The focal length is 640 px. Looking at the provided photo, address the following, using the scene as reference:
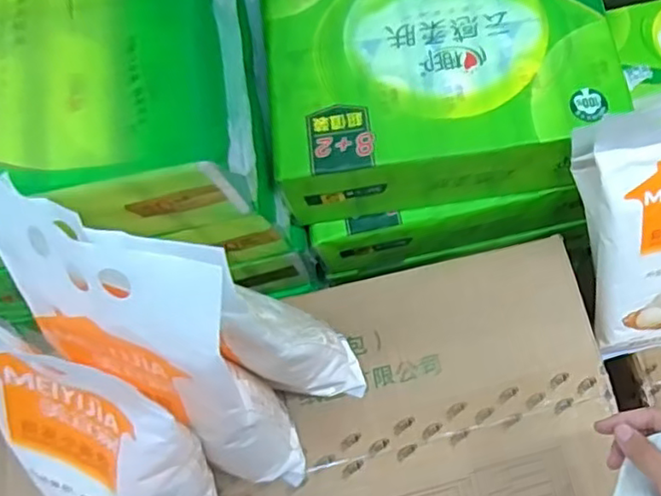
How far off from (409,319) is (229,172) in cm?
23.3

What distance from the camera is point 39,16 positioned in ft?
1.807

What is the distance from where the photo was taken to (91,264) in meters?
0.405

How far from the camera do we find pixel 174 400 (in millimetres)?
476

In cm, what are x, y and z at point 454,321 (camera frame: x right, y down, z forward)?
(12.3, 7.3, 61.6)

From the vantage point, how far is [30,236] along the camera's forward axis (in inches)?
17.15

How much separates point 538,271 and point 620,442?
22.4 cm

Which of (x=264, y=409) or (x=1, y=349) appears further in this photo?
(x=264, y=409)

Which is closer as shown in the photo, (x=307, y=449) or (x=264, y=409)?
(x=264, y=409)

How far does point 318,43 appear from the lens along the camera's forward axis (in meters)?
0.615

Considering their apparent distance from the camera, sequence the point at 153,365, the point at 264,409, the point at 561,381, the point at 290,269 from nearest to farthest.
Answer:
the point at 153,365
the point at 264,409
the point at 561,381
the point at 290,269

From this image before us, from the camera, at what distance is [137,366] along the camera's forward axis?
462 mm

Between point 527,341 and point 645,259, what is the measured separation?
0.145 m

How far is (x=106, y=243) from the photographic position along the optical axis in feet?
1.305

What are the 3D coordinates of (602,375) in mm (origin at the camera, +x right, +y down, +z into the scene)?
(260, 123, 567)

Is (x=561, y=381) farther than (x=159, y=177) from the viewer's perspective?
Yes

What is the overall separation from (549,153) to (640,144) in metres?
0.083

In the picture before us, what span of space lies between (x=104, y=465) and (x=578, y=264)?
52.2 cm

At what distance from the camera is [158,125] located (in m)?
0.489

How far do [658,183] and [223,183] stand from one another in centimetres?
37.8

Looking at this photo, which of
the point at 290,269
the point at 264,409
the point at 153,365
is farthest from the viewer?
the point at 290,269

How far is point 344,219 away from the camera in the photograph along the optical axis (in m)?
0.651

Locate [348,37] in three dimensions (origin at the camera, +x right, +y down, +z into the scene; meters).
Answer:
(0.022, -0.195, 0.612)
